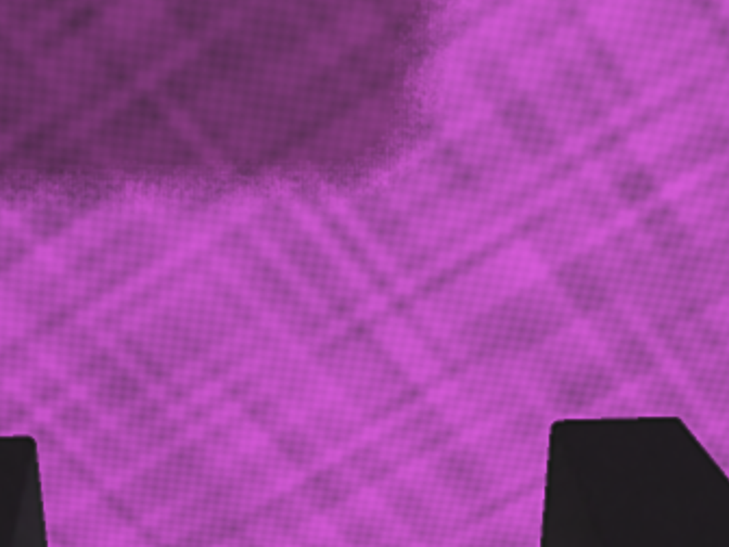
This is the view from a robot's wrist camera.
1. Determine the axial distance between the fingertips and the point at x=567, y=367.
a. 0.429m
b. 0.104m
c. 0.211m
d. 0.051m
b
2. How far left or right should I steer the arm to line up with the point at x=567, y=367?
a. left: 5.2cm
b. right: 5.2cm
b
